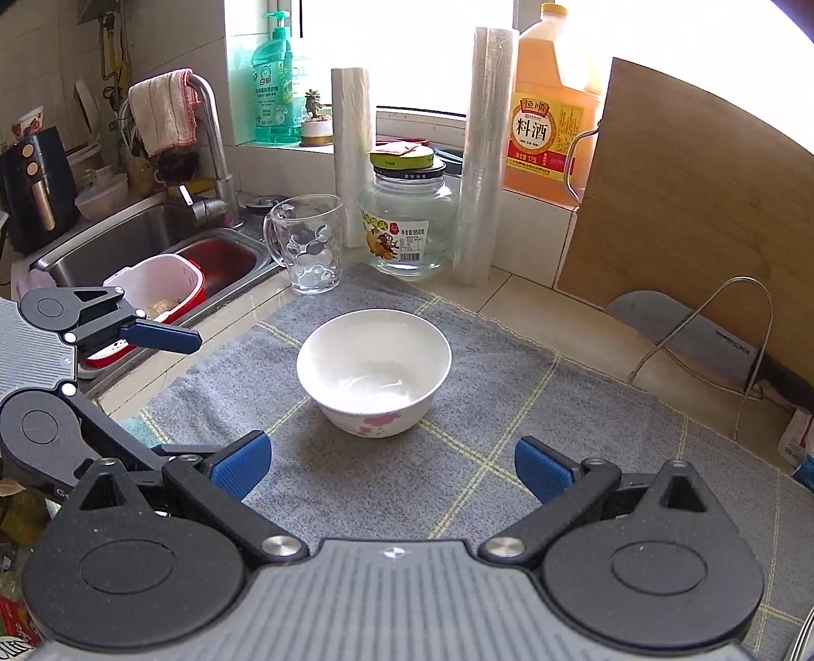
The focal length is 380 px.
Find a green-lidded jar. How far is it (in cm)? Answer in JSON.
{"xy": [408, 207], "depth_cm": 39.5}
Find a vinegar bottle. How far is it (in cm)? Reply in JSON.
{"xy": [558, 88], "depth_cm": 31.2}
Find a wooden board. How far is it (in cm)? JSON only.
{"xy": [699, 196], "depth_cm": 24.3}
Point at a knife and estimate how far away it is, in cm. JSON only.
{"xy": [648, 310], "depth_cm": 30.1}
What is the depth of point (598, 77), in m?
0.296
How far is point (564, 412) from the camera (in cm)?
30.5
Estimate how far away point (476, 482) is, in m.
0.258
